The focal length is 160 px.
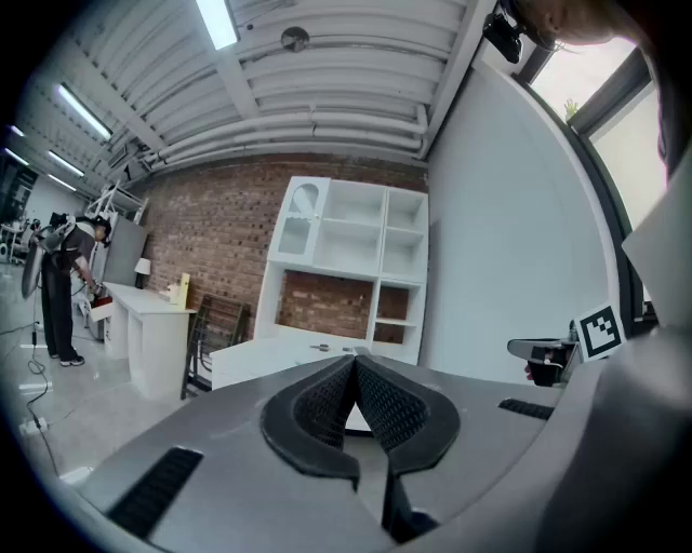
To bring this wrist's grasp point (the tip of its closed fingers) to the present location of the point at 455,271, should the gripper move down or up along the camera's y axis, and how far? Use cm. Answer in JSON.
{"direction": "up", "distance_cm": 8.1}

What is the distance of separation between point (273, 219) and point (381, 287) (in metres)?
1.128

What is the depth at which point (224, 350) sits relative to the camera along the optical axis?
2.045 feet

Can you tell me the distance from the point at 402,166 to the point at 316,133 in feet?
3.026

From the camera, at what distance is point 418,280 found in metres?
0.954

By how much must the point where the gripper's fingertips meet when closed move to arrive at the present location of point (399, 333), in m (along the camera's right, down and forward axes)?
(0.367, 0.395, 1.102)

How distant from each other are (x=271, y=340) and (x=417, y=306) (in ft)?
3.144

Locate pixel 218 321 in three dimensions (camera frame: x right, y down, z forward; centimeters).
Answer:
(-117.9, 40.6, 120.0)

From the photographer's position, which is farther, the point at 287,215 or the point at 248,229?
the point at 248,229

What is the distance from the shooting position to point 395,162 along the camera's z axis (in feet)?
4.923

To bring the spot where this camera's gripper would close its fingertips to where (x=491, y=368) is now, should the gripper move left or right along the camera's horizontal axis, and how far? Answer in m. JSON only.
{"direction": "right", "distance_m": 0.598}

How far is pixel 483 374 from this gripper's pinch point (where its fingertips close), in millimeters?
840

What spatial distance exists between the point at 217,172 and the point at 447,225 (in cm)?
255.2

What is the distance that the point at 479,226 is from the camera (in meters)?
0.753

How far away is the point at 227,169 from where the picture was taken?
1.487 m

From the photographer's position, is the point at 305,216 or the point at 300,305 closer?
the point at 305,216

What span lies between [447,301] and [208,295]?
196.2 cm

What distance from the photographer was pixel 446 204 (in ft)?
3.699

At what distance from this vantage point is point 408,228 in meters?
1.267

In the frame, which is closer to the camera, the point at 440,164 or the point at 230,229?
the point at 440,164

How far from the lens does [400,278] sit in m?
0.954

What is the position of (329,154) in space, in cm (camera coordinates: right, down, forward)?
(-23.6, -129.0, 150.4)

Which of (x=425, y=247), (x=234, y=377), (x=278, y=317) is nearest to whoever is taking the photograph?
(x=234, y=377)

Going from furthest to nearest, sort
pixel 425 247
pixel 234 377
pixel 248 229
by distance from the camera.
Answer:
pixel 248 229 → pixel 425 247 → pixel 234 377

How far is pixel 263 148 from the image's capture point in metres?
1.459

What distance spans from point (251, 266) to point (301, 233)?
65.1 cm

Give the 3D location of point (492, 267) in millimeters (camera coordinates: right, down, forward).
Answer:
(676, -41, 644)
